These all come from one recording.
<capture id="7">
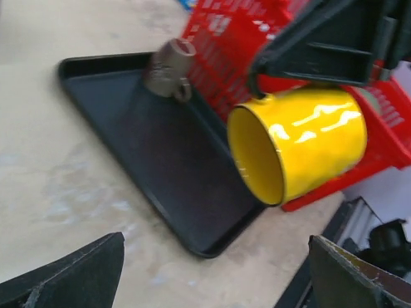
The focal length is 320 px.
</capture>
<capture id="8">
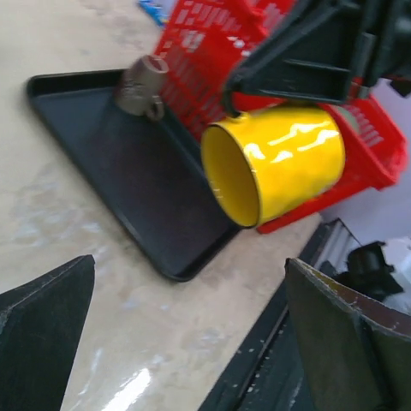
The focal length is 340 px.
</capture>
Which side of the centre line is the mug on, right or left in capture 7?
Right.

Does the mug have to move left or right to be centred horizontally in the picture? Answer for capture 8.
Left.

